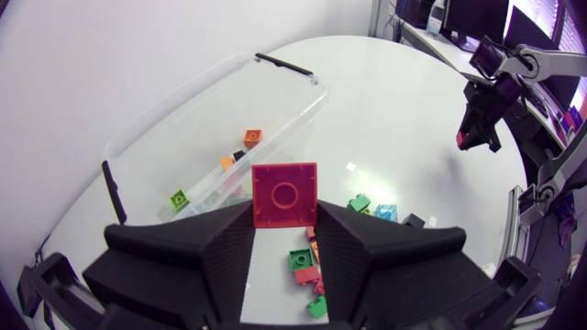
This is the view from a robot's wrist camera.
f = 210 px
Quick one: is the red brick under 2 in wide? yes
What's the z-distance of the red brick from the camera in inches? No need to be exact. 4 in
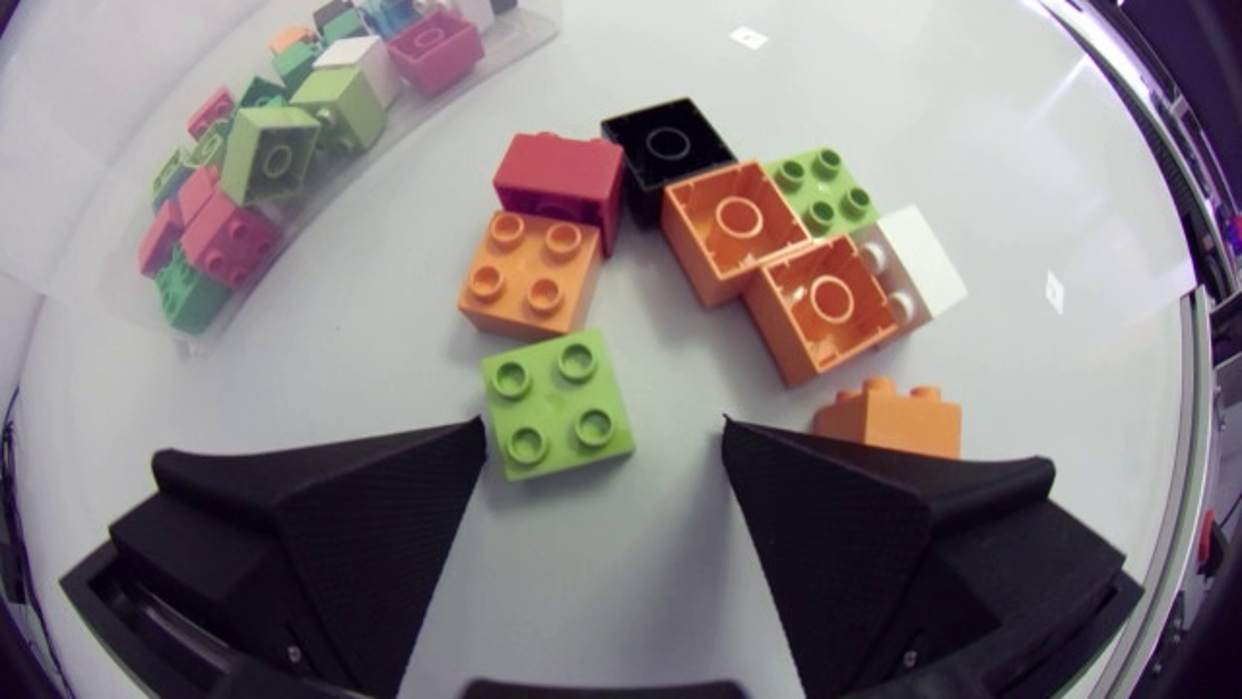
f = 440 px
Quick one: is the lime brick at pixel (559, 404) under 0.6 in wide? no
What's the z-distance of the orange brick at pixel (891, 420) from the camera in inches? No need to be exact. 3 in
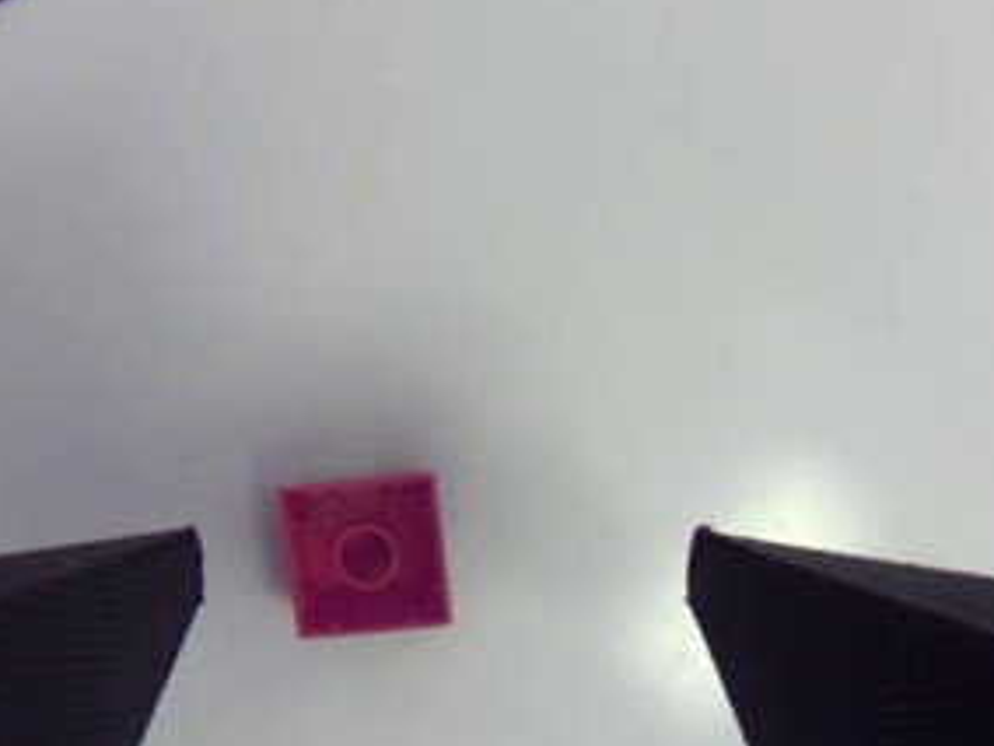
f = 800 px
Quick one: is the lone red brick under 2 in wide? yes
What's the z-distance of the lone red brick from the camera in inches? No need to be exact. 6 in
